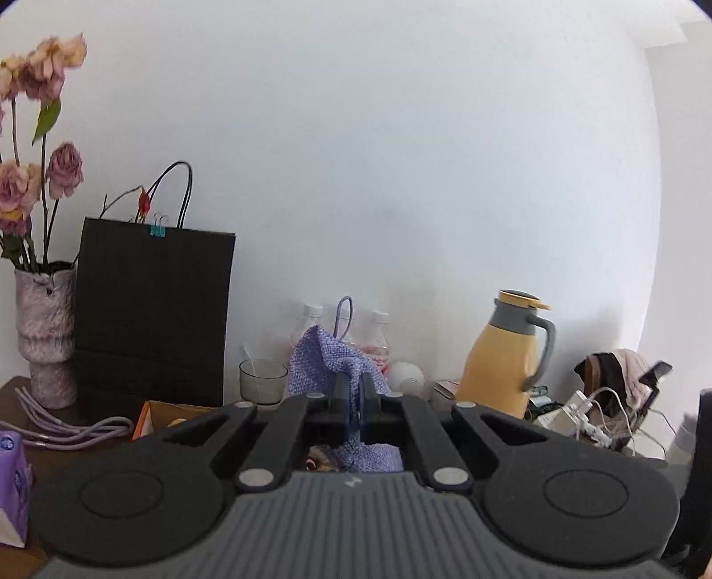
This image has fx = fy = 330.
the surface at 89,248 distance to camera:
36cm
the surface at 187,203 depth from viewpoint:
47cm
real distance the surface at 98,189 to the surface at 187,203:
18cm
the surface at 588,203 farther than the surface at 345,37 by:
30cm
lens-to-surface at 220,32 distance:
43cm
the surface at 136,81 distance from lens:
40cm
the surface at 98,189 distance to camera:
42cm
